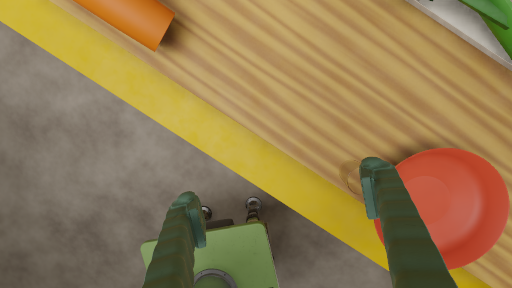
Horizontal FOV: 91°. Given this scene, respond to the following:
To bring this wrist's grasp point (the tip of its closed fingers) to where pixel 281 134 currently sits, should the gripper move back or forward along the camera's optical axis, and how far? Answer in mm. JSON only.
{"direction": "forward", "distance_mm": 345}

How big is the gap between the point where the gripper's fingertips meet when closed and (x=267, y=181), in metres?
0.427

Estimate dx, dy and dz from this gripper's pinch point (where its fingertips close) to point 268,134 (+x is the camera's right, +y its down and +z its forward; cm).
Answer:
(0.7, -6.8, 34.7)

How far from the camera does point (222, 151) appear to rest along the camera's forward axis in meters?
0.650

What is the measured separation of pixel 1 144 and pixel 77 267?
908mm

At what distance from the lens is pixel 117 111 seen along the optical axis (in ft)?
4.862

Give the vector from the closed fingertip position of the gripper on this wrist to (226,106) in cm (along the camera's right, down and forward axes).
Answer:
(-8.8, -13.2, 34.5)

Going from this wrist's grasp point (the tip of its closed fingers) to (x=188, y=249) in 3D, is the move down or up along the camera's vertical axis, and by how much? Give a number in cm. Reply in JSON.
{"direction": "down", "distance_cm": 2.0}

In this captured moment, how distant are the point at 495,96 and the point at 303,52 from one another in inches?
16.25

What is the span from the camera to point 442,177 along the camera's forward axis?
55.2 cm

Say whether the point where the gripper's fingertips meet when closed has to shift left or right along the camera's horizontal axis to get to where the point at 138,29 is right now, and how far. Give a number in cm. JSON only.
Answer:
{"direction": "left", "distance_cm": 24.3}

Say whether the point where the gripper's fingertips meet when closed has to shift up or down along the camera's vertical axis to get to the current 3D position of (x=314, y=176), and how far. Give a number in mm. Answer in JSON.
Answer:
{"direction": "down", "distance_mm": 36}

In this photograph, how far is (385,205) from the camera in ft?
0.448

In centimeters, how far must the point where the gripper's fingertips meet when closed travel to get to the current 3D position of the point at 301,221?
135.7

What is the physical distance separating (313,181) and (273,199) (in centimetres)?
87.8

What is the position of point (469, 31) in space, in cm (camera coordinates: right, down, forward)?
(42.3, -22.3, 50.0)

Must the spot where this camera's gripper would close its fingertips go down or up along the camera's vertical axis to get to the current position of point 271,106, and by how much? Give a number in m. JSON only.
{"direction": "up", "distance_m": 0.131}

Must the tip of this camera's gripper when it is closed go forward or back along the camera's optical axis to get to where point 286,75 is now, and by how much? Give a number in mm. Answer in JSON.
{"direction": "forward", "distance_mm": 326}

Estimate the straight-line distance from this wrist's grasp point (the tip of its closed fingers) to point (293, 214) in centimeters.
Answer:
133.4

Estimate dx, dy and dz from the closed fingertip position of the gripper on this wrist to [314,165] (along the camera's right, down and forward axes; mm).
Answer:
(113, 2, 349)
